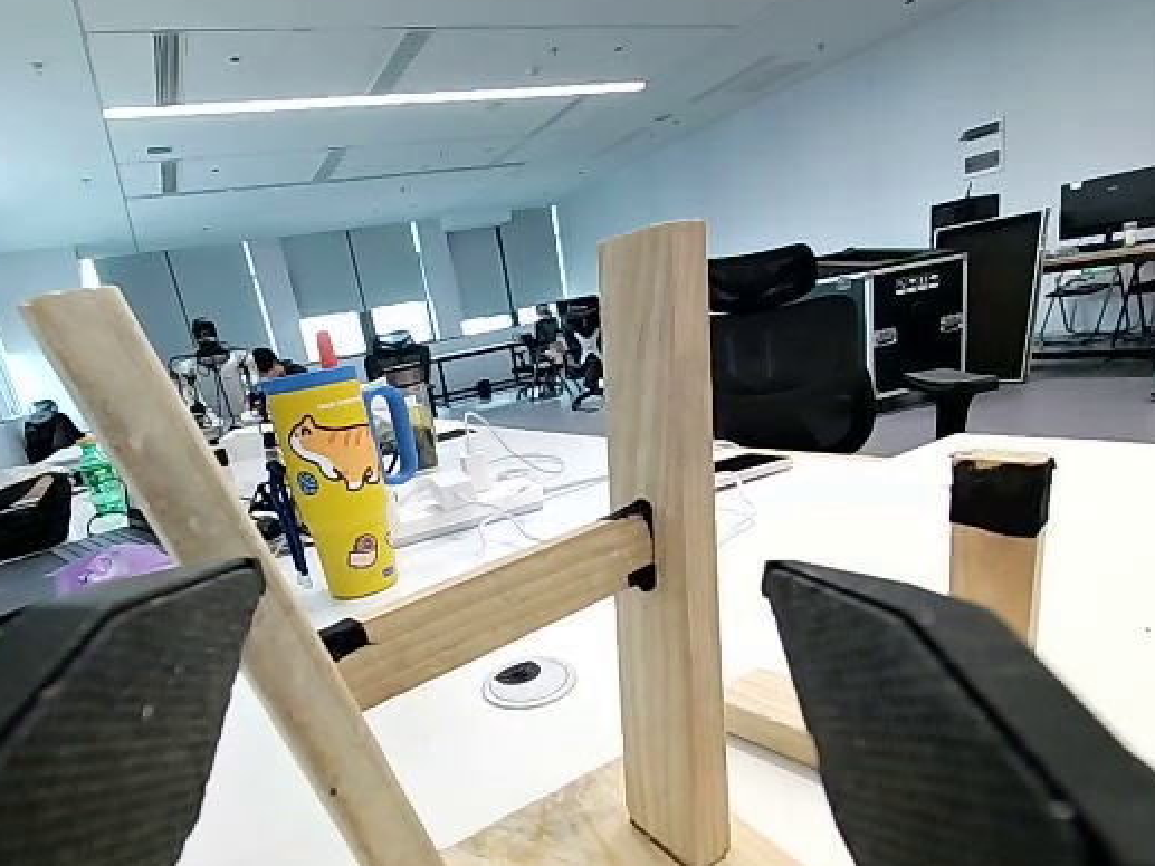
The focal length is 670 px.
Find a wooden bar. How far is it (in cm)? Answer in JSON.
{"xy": [651, 271], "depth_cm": 21.3}
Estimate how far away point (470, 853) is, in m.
0.25
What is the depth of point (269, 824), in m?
0.33
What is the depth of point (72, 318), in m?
0.14
